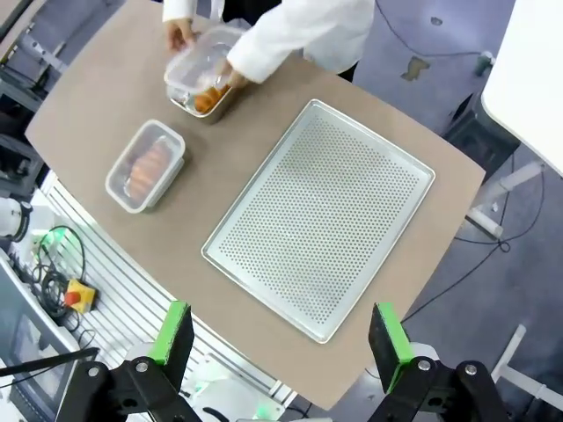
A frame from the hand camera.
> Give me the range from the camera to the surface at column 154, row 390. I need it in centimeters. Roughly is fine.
Around 8 cm.
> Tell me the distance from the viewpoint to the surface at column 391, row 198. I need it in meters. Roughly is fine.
0.61 m, roughly.
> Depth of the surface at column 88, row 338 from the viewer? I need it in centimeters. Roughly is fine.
It's 79 cm away.
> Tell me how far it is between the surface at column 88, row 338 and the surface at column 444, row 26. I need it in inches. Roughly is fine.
Just about 95 in.
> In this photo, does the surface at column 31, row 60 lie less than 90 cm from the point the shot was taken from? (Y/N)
N
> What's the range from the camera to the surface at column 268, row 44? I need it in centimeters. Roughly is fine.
Somewhere near 51 cm.
